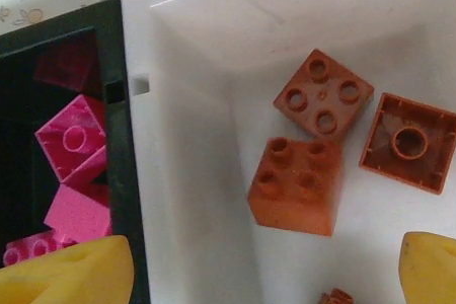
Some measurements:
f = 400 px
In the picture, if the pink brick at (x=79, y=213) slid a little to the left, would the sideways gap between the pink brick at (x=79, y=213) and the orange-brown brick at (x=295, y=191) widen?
Yes.

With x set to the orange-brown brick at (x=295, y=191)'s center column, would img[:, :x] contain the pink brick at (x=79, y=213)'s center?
Yes.

